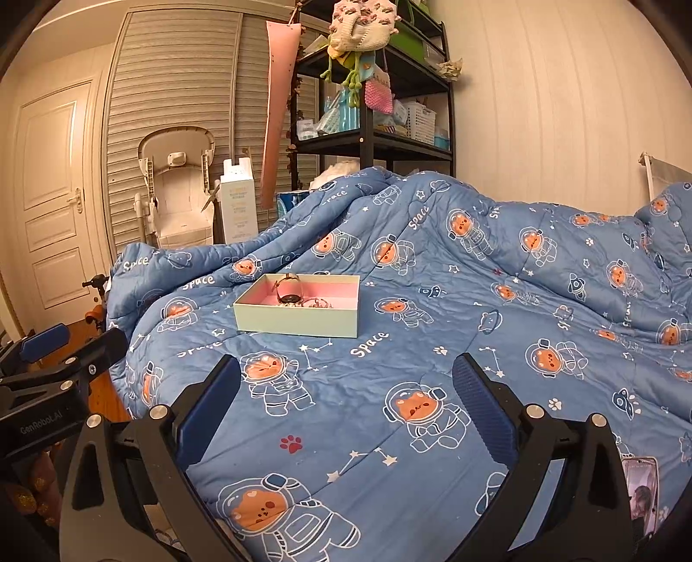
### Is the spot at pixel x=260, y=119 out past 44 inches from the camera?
Yes.

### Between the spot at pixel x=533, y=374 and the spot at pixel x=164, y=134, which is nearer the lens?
The spot at pixel x=533, y=374.

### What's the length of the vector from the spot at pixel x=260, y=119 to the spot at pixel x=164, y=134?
27.8 inches.

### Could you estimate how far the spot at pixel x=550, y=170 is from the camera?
38.0 inches.

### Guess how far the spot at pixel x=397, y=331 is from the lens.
16.0 inches.

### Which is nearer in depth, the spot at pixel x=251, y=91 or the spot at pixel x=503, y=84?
The spot at pixel x=503, y=84.

